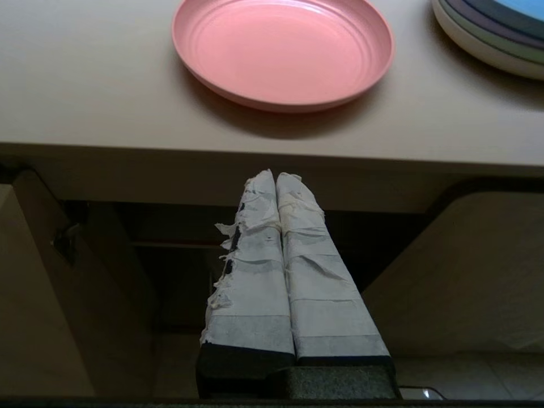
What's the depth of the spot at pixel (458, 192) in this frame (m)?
0.341
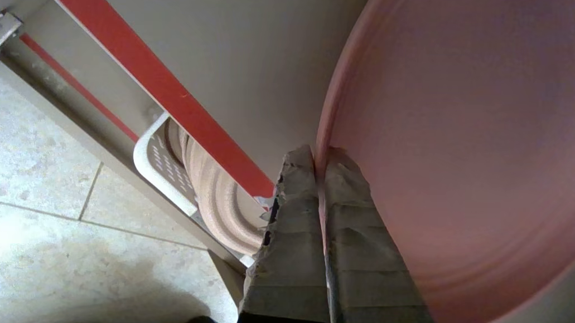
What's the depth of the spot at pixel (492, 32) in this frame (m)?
0.177
